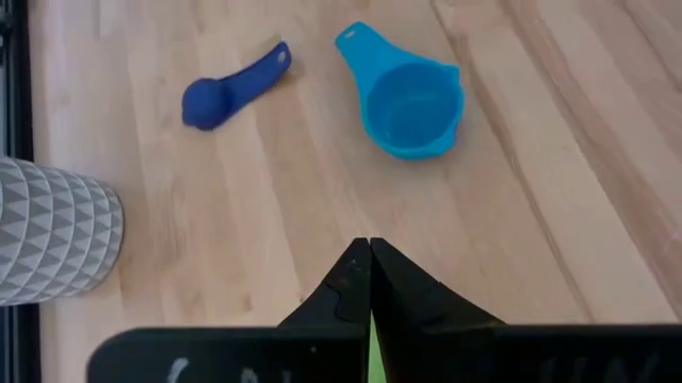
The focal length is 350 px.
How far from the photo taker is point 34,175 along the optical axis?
0.957 feet

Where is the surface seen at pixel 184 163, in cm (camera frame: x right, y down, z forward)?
(-16.0, -3.2, 34.7)

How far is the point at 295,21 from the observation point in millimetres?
339

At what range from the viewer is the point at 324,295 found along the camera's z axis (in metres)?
0.07

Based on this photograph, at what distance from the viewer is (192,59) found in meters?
0.37

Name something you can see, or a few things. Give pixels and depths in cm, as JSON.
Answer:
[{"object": "dark blue scoop", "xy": [229, 89], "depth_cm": 34.2}]

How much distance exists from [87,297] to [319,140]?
28.9cm

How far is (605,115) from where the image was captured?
23.8cm

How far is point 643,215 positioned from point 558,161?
0.195ft

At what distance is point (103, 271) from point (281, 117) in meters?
0.23

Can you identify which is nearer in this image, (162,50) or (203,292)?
(203,292)

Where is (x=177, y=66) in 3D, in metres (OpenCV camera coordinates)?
(-0.183, -0.142, 0.378)

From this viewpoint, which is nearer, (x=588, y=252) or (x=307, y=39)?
(x=588, y=252)

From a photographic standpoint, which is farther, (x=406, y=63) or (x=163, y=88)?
(x=163, y=88)

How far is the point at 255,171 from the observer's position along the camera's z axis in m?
0.32

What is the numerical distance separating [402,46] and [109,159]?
1.103ft

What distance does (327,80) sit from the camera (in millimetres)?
314

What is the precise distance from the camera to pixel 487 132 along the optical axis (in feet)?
0.85
